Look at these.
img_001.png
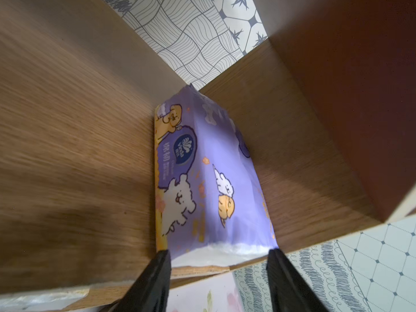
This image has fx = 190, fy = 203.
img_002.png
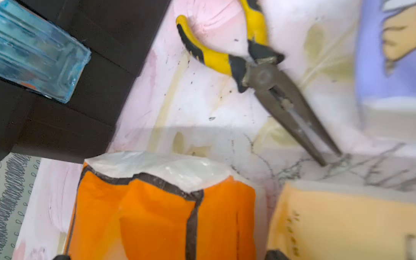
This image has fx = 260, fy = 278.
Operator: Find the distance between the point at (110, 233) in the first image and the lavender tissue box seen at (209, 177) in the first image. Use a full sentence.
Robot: Measured point to point, the point at (110, 233) in the first image and the lavender tissue box seen at (209, 177) in the first image are 6.5 cm apart.
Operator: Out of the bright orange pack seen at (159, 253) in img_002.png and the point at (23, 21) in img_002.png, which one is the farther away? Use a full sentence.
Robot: As for the bright orange pack seen at (159, 253) in img_002.png and the point at (23, 21) in img_002.png, the farther away is the point at (23, 21) in img_002.png.
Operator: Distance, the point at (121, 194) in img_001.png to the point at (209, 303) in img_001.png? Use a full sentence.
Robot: The 3D distance between the point at (121, 194) in img_001.png and the point at (209, 303) in img_001.png comes to 37.2 cm.
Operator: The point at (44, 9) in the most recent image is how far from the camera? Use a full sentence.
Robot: Relative to the camera, the point at (44, 9) in the most recent image sits at a depth of 15.8 cm.
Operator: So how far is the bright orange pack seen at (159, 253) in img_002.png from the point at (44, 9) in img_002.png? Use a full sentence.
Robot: distance from the bright orange pack seen at (159, 253) in img_002.png to the point at (44, 9) in img_002.png is roughly 16.5 cm
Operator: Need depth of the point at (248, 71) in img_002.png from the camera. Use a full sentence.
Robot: The point at (248, 71) in img_002.png lies at roughly 17.8 cm from the camera.
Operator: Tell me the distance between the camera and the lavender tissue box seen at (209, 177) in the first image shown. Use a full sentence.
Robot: Looking through the camera, the lavender tissue box seen at (209, 177) in the first image shown is about 12.6 cm away.
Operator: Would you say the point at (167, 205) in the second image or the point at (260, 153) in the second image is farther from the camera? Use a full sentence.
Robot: Of the point at (167, 205) in the second image and the point at (260, 153) in the second image, the more distant from the viewpoint is the point at (260, 153) in the second image.
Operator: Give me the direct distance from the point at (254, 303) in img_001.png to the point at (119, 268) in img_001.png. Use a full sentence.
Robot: The direct distance between the point at (254, 303) in img_001.png and the point at (119, 268) in img_001.png works out to 56.4 cm.
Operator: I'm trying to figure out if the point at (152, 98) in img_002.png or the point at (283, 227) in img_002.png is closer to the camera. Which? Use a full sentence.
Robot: Looking at the point at (152, 98) in img_002.png and the point at (283, 227) in img_002.png, the camera sits closer to the point at (283, 227) in img_002.png.
